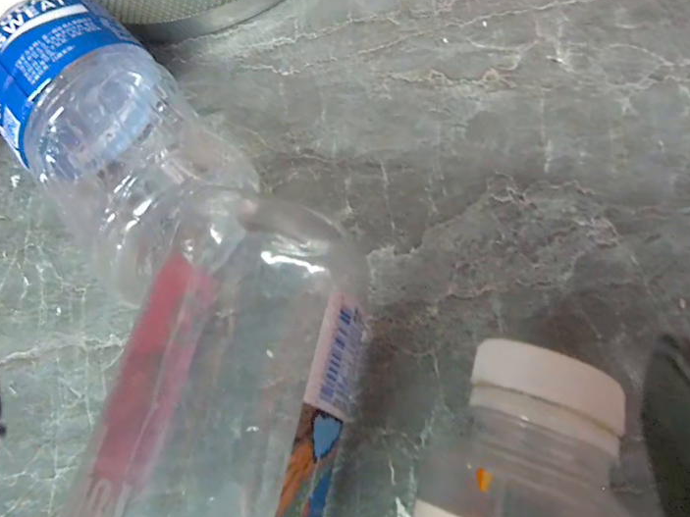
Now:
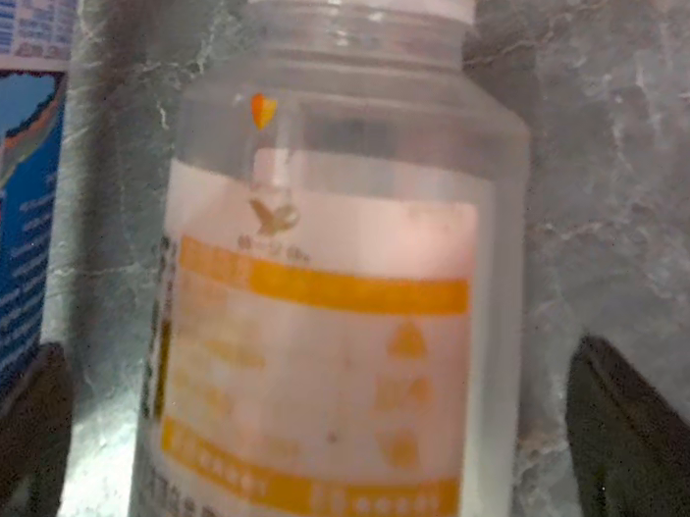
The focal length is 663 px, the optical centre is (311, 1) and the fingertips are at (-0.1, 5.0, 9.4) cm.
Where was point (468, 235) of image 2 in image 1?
out of view
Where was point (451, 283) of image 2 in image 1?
out of view
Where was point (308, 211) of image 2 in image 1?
out of view
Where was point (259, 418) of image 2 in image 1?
out of view
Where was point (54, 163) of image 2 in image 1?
[328, 486]
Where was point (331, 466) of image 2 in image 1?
out of view
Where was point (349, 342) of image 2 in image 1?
out of view
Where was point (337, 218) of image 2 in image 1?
out of view
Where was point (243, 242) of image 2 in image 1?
out of view
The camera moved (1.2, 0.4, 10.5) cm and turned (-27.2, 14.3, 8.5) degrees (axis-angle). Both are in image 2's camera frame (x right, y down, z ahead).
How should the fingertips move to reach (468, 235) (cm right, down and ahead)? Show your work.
Match in image 1: out of view, so can't triangulate
Estimated depth ≈ 8.8 cm
Right of the camera ≈ 2.1 cm
Down from the camera ≈ 2.9 cm
From the fingertips = (right, down, depth) - fingertips = (2.1, 2.9, 8.8) - (-0.1, 5.0, 9.4) = (2.2, -2.1, -0.6) cm
Between the fingers? no
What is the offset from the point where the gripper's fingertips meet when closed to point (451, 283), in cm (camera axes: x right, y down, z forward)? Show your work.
Match in image 1: out of view, so can't triangulate
Estimated depth ≈ 8.6 cm
Right of the camera ≈ 1.8 cm
Down from the camera ≈ 3.4 cm
From the fingertips = (right, down, depth) - fingertips = (1.8, 3.4, 8.6) - (-0.1, 5.0, 9.4) = (1.9, -1.6, -0.8) cm
Between the fingers? no
